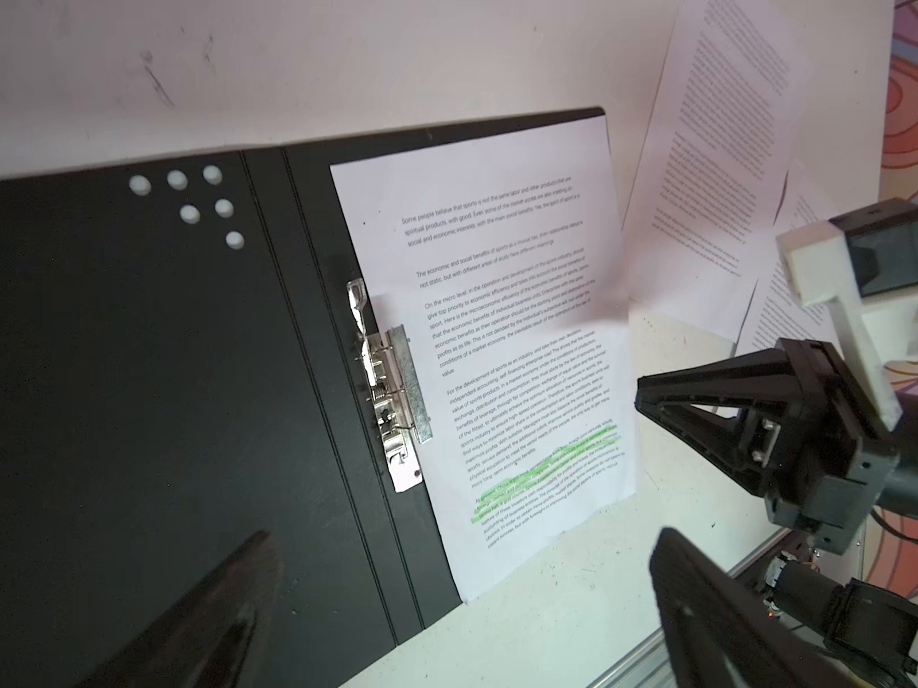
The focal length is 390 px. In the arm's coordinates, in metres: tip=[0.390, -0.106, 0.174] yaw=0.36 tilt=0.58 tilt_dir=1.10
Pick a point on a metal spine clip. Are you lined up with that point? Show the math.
Metal spine clip: at (385, 347)
Going straight down, the gripper lands at: (341, 409)
Gap right in the picture ~ 0.022 m
Gap up in the picture ~ 0.036 m
Picture right, in the arm's axes = (cos(yaw), sin(yaw)) = (cos(0.36), sin(0.36)) = (0.936, 0.352)
Picture up, in the arm's axes = (-sin(yaw), cos(yaw)) = (-0.352, 0.936)
Move = gap right * picture right + gap up * picture up = 0.022 * (0.936, 0.352) + 0.036 * (-0.352, 0.936) = (0.008, 0.041) m
Goal = tip + move = (0.390, -0.106) + (0.008, 0.041) = (0.398, -0.065) m
Distance to move = sqrt(0.008**2 + 0.041**2) = 0.042 m
Lined up (within 0.02 m)? 0.042 >= 0.02, so no
